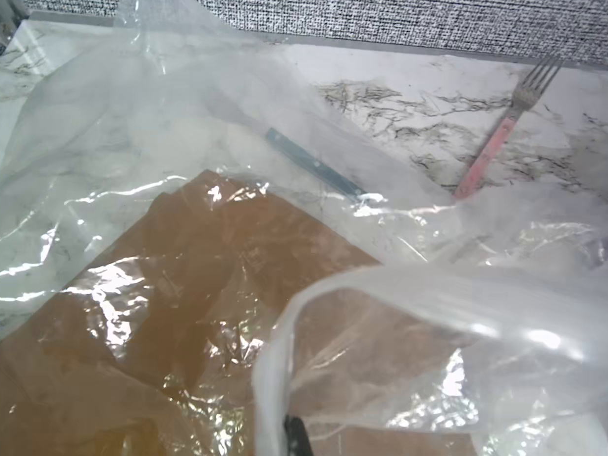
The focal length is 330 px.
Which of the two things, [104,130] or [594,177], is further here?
[594,177]

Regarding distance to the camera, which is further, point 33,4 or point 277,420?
point 33,4

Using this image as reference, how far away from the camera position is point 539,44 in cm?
43.6

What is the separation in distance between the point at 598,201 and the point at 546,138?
0.245ft

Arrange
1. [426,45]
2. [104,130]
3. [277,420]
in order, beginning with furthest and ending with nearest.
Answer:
1. [426,45]
2. [104,130]
3. [277,420]

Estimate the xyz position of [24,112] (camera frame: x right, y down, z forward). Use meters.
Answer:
(-0.267, -0.103, 0.297)

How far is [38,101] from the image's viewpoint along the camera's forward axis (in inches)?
11.98

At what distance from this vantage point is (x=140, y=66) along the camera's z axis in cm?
34.1

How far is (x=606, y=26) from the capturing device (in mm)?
422

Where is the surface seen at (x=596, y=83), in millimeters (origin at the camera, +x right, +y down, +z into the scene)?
(329, -152, 411)

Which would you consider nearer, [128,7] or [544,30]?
[128,7]

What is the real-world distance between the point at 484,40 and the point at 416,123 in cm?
17.3

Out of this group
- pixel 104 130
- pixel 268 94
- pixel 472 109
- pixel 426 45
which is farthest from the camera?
pixel 426 45

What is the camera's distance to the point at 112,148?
0.291 metres

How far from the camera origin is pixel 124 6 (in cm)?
38.3

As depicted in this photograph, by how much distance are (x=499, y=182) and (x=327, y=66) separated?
207 mm

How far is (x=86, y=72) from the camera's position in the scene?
1.074ft

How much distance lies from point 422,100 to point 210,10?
263 millimetres

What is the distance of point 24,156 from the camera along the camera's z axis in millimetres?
276

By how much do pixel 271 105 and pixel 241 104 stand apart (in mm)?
30

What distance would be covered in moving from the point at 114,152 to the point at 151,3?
203 mm

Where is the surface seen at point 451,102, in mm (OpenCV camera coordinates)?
(153, -123, 369)

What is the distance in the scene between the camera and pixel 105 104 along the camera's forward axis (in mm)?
313
